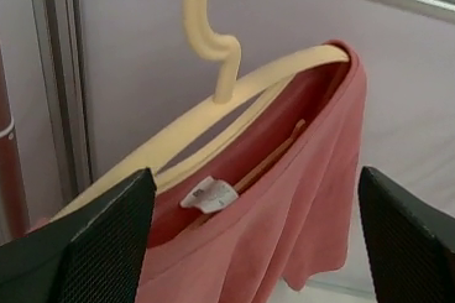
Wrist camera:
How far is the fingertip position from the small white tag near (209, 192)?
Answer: 9cm
